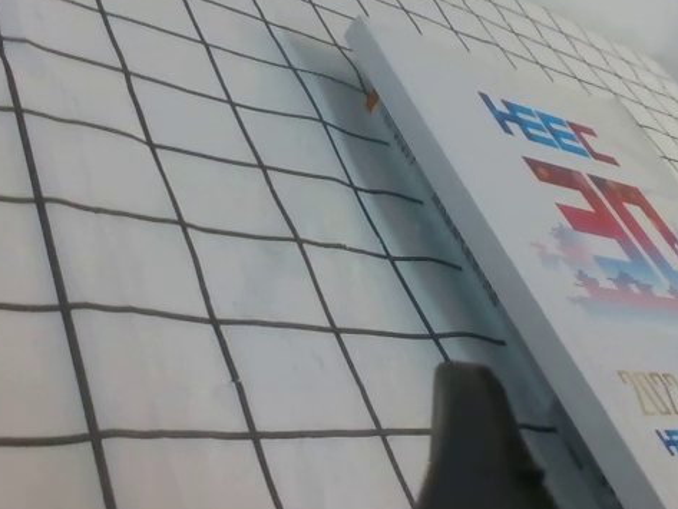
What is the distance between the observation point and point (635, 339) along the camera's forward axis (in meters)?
0.340

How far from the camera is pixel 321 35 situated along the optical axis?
1.493 ft

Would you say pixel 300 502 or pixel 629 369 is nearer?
pixel 300 502

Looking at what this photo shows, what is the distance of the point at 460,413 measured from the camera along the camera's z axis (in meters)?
0.096

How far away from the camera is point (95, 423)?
20.8 centimetres

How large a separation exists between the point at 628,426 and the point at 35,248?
19.7cm

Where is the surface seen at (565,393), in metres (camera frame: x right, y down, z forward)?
(0.078, 0.048, 0.303)

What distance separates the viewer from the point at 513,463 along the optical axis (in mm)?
85

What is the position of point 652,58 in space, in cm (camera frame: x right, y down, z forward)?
(30.8, -19.3, 86.6)

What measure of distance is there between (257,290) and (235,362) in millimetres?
34

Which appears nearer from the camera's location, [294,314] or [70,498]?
[70,498]

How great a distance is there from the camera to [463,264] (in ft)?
1.202

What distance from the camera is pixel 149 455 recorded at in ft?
0.693

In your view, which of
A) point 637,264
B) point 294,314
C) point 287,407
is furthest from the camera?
point 637,264

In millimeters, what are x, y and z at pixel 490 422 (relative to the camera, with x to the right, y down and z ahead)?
(16, 18, 94)

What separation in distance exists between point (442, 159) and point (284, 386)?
147 mm

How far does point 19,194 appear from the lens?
0.812 ft

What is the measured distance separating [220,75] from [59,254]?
148 millimetres

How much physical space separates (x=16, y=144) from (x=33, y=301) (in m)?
0.062

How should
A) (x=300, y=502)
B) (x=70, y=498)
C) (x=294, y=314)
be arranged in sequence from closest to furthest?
1. (x=70, y=498)
2. (x=300, y=502)
3. (x=294, y=314)

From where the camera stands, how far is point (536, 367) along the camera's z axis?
12.82 inches

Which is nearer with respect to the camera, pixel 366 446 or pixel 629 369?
pixel 366 446

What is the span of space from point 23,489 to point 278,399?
0.081m
